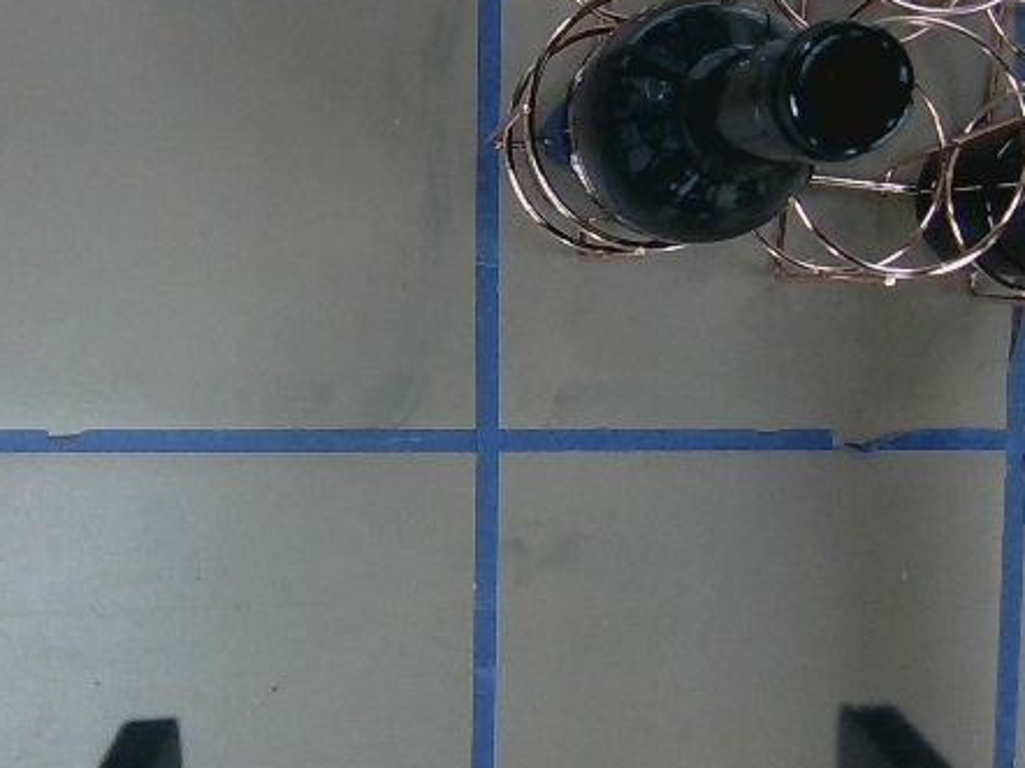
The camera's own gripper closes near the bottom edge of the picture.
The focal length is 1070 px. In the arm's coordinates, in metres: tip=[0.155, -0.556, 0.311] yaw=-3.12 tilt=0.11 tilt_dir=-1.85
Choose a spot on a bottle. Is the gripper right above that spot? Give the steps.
Bottle: at (692, 124)
Where the gripper would land: (430, 480)
Offset right in the picture ≈ 0.061 m
Offset up in the picture ≈ 0.115 m
Picture right, in the arm's axes = (cos(yaw), sin(yaw)) = (cos(-3.12), sin(-3.12)) = (-1.000, -0.022)
Picture up, in the arm's axes = (-sin(yaw), cos(yaw)) = (0.022, -1.000)
Move = offset right · picture right + offset up · picture up = 0.061 · (-1.000, -0.022) + 0.115 · (0.022, -1.000) = (-0.058, -0.116) m
New position = tip + move = (0.155, -0.556) + (-0.058, -0.116) = (0.097, -0.672) m
Distance to move = √((-0.058)² + (-0.116)²) = 0.130 m
Lined up (within 0.02 m)? 0.130 ≥ 0.02, so no
